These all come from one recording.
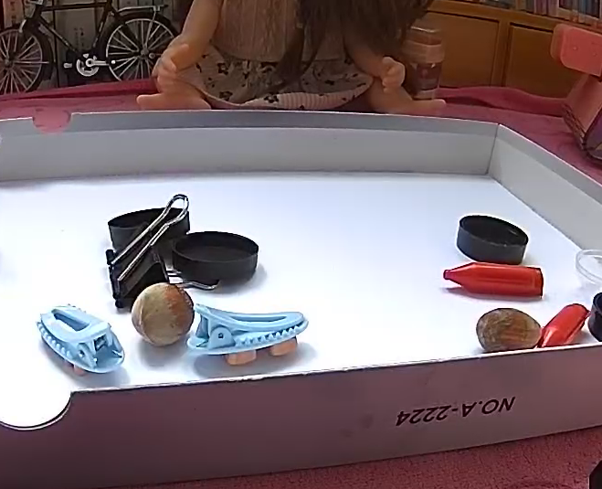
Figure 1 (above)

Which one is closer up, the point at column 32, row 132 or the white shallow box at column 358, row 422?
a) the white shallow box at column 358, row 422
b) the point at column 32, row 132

a

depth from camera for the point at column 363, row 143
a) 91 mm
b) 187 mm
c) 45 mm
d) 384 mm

d

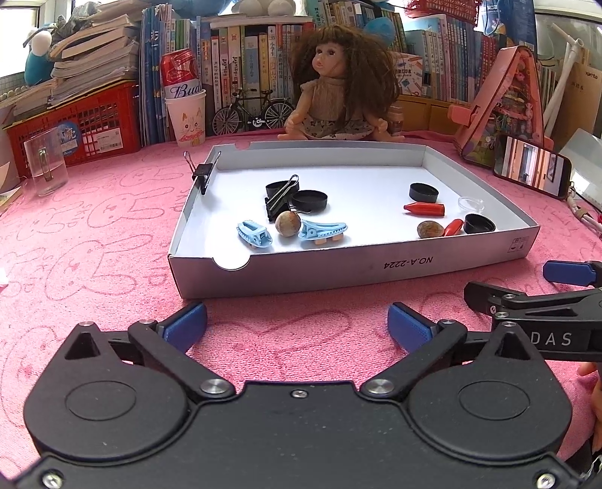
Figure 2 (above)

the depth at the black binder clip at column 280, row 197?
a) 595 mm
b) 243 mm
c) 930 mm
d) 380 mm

b

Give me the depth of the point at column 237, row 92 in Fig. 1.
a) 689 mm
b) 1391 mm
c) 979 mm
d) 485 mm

d

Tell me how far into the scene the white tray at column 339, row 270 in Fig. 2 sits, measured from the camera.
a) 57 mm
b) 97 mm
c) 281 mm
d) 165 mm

d

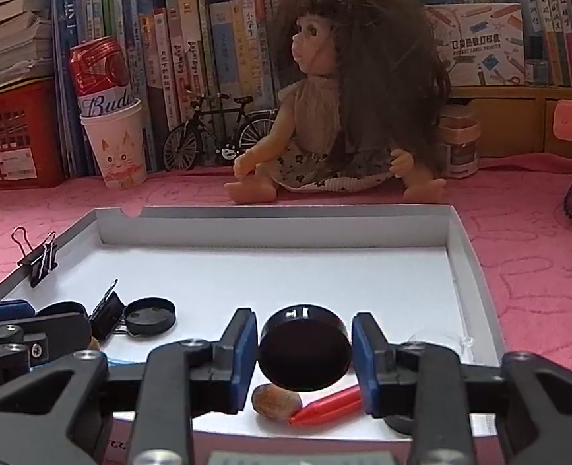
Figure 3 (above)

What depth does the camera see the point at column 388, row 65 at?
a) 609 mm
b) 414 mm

b

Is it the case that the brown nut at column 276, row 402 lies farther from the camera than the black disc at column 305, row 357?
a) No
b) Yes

b

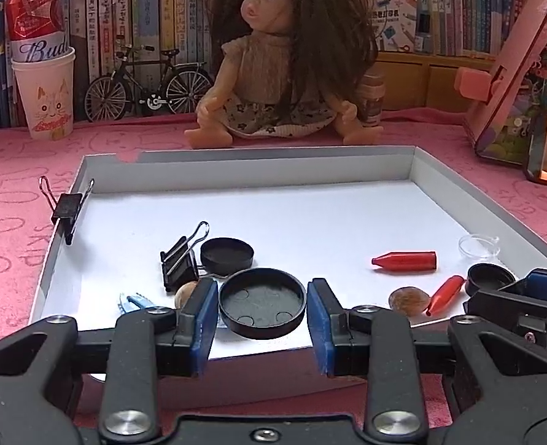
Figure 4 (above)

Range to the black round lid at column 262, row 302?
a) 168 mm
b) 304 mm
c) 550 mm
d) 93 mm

a

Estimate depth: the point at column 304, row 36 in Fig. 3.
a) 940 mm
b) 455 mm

b

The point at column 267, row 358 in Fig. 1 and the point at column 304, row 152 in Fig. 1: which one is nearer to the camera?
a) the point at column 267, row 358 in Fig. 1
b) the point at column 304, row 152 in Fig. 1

a

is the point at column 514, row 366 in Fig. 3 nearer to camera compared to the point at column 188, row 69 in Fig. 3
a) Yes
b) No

a

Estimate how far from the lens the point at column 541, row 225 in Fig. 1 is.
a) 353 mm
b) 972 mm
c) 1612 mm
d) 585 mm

a

